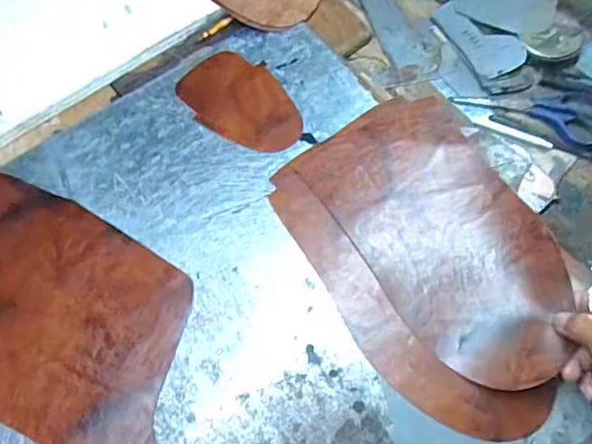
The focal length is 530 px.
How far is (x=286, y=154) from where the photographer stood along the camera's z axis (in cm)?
59.0

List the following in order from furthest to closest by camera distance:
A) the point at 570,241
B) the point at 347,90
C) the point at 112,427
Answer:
the point at 347,90 → the point at 570,241 → the point at 112,427

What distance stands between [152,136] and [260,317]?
0.253 meters

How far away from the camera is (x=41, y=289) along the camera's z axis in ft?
1.751

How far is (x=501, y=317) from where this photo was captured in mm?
477

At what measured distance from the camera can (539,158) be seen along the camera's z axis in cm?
58.7

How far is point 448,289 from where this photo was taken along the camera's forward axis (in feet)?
1.654

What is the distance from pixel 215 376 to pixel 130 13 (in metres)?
0.469

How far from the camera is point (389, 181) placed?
0.564 meters

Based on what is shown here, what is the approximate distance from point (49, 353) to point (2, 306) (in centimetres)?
7.3

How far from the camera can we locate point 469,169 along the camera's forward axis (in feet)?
1.817

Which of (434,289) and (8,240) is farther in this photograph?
(8,240)

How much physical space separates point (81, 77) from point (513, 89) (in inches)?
20.42

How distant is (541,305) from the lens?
46.7 centimetres

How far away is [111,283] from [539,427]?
1.359 feet

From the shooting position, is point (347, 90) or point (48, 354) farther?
point (347, 90)

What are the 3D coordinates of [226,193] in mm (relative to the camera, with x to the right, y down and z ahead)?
(-75, -30, 573)

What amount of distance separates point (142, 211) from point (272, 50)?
0.844ft

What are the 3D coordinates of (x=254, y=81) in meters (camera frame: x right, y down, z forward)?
(-0.050, -0.169, 0.641)

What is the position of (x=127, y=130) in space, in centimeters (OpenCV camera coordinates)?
(-19.7, -10.7, 62.0)

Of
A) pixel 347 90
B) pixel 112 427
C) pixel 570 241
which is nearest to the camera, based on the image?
pixel 112 427

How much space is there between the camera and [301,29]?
0.668m

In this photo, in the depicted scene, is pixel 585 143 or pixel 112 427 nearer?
pixel 112 427
